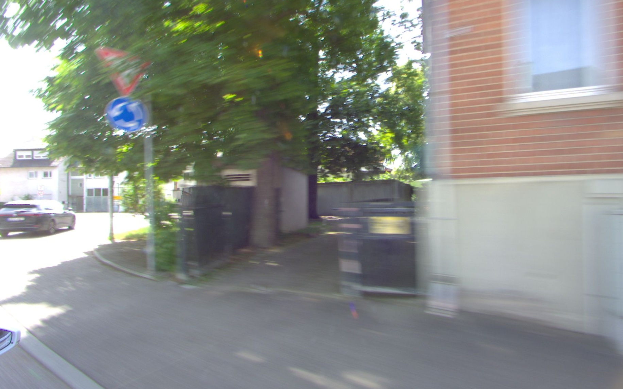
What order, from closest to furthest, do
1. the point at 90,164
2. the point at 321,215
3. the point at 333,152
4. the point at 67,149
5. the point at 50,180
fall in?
the point at 67,149 → the point at 90,164 → the point at 333,152 → the point at 321,215 → the point at 50,180

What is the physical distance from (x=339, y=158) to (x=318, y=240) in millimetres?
9389

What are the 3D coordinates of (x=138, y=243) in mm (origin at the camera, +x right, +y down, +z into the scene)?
(-4899, 1341, 9485)

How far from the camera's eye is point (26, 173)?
155ft

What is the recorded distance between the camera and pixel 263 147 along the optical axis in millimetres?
6372

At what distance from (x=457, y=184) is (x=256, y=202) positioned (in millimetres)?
5008

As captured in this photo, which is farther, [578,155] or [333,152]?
[333,152]

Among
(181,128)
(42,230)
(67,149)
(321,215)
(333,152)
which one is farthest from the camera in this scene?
(321,215)

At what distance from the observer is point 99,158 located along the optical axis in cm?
947

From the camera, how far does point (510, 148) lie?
148 inches

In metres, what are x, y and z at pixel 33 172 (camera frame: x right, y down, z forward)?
(-38.69, -2.85, 47.07)

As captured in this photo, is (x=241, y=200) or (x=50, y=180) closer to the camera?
(x=241, y=200)

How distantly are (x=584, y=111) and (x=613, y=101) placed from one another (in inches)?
9.4

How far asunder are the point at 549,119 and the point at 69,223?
19.9m

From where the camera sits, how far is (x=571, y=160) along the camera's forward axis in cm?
356

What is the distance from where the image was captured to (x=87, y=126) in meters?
6.52

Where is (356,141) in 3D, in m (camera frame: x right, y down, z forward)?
(2.34, -2.67, 17.35)

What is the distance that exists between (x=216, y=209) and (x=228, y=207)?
2.08ft

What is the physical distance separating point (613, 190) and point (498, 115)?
1317mm

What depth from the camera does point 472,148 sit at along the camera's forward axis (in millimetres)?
3904

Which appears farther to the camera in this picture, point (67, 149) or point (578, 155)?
point (67, 149)

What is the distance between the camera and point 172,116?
21.9 feet

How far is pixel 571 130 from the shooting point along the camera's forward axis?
3.57 meters
